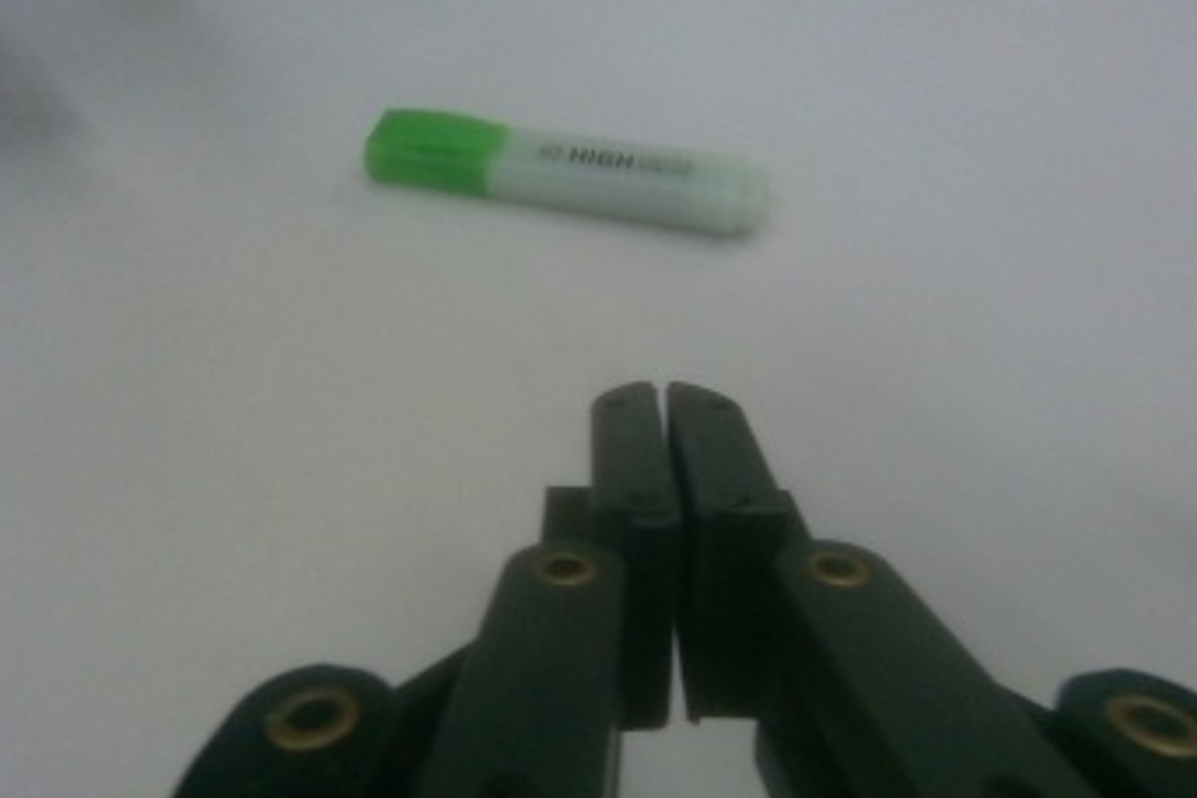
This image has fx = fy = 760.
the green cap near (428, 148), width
2.3 cm.
